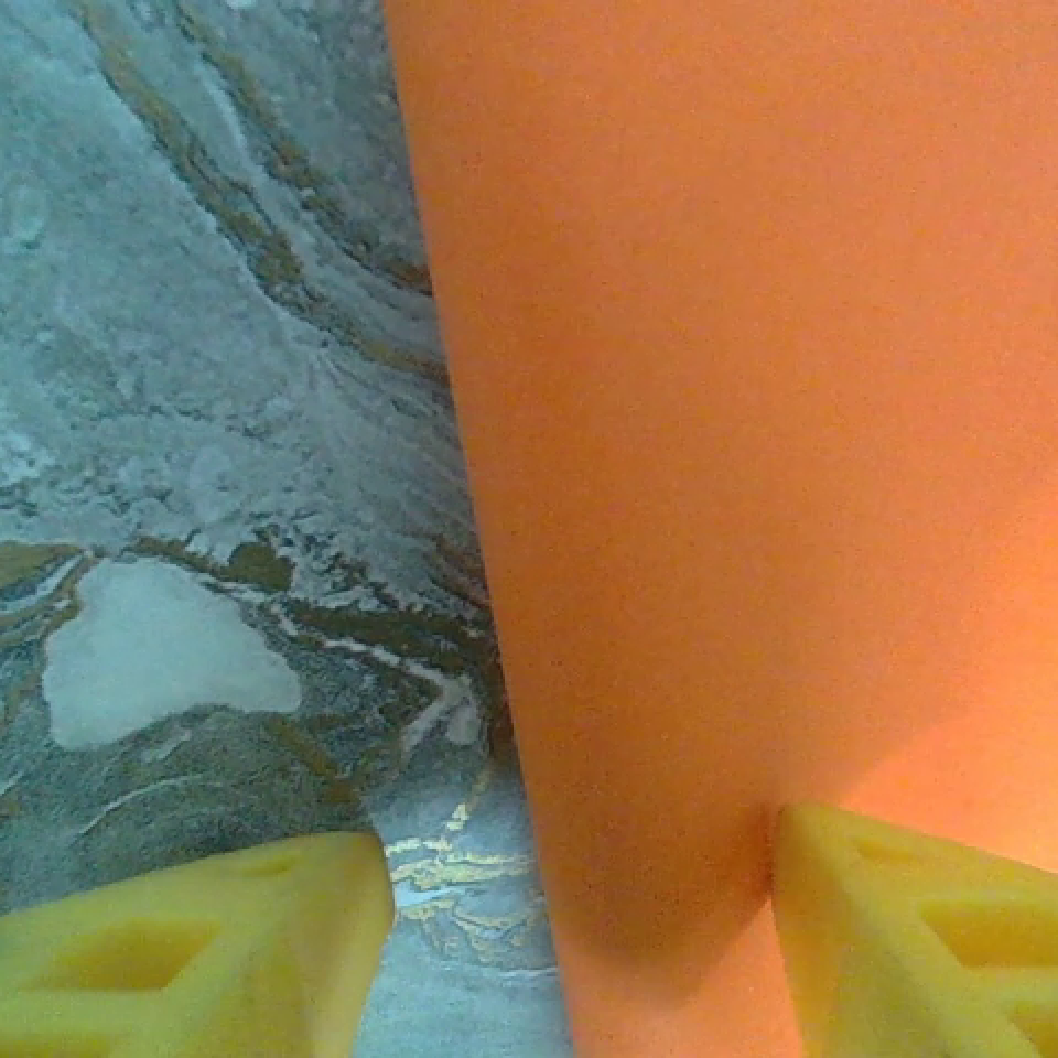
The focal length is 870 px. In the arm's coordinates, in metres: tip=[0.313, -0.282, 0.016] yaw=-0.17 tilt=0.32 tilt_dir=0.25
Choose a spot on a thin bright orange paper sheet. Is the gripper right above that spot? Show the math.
Thin bright orange paper sheet: at (838, 303)
Going straight down, the gripper lands at: (558, 850)
Offset right in the picture ≈ 0.027 m
Offset up in the picture ≈ 0.057 m
Picture right, in the arm's axes = (cos(yaw), sin(yaw)) = (cos(-0.17), sin(-0.17)) = (0.986, -0.169)
Picture up, in the arm's axes = (-sin(yaw), cos(yaw)) = (0.169, 0.986)
Move = offset right × picture right + offset up × picture up = 0.027 × (0.986, -0.169) + 0.057 × (0.169, 0.986) = (0.036, 0.052) m
Target = tip + move = (0.313, -0.282) + (0.036, 0.052) = (0.349, -0.230) m
Distance to move = √(0.036² + 0.052²) = 0.063 m
Lined up (within 0.02 m)? 0.063 ≥ 0.02, so no
